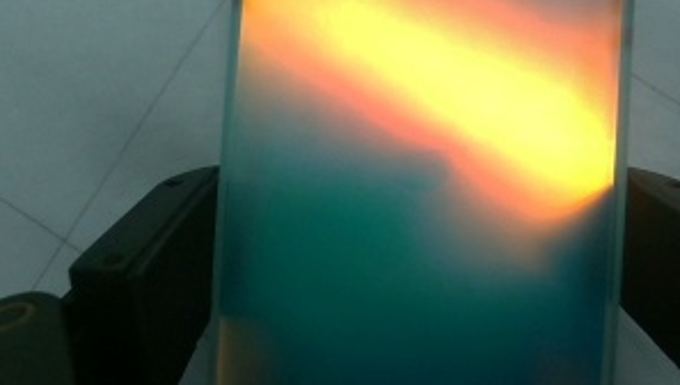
The image puts pixel x=305, y=58 at a depth of 9 cm.
Along the camera's viewing axis, the phone @ x=422, y=182 is 9 cm out.
Pixel x=392, y=360 sits 9 cm from the camera.
The camera is separated from pixel x=580, y=37 by 8 cm.
Pixel x=493, y=136 is at a depth of 8 cm.
Straight-line distance, the phone @ x=422, y=182 to pixel x=392, y=360: 3 cm.
In camera coordinates, pixel x=427, y=299 has a depth of 8 cm.
